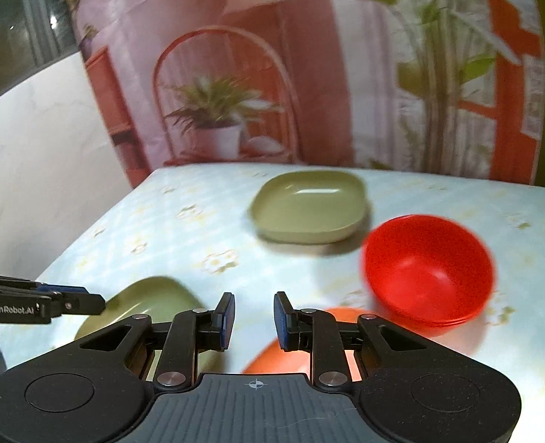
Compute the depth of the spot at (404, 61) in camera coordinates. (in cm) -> 37.9 centimetres
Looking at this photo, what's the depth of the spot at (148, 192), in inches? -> 22.0 inches
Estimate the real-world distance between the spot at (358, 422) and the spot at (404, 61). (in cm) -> 50.9 centimetres
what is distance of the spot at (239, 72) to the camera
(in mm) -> 530 millimetres
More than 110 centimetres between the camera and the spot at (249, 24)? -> No
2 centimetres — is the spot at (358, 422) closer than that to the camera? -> No
